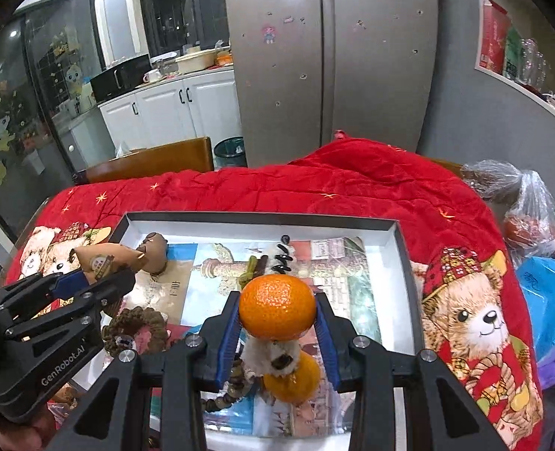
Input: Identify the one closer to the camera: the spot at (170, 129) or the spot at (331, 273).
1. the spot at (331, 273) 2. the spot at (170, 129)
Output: 1
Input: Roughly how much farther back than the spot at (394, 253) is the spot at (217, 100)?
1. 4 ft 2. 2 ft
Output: 1
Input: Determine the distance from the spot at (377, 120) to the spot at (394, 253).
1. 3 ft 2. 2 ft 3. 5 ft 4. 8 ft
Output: 1
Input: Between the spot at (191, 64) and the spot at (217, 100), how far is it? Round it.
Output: 1 ft
